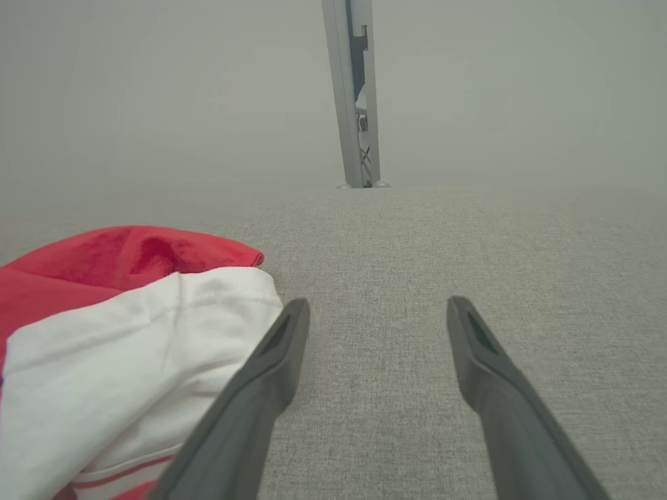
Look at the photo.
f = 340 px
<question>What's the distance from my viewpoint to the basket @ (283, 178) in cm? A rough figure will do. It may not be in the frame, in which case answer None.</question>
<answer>None</answer>
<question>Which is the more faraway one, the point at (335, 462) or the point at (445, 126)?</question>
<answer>the point at (445, 126)</answer>
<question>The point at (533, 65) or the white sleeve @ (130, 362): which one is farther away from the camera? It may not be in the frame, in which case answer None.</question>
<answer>the point at (533, 65)</answer>
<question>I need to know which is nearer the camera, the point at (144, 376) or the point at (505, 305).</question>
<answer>the point at (144, 376)</answer>
